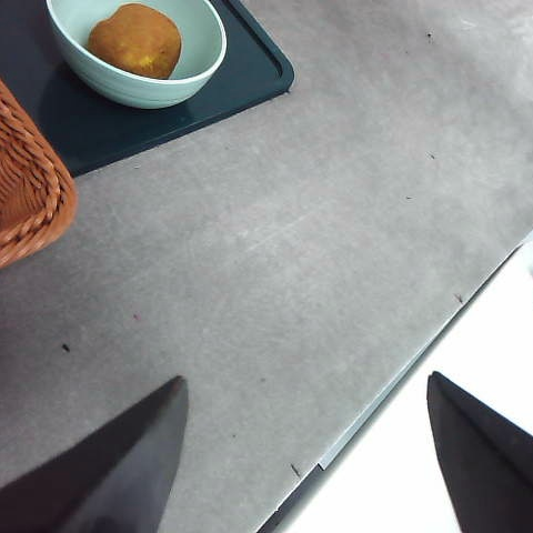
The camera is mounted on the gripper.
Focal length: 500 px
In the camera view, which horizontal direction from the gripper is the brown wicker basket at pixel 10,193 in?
Left.
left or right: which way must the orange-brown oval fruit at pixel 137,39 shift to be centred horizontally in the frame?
Right.
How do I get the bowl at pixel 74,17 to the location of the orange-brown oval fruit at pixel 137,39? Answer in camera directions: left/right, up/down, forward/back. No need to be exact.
Right 5 cm; down 2 cm; back 2 cm.
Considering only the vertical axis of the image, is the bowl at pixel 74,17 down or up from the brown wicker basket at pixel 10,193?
Up.
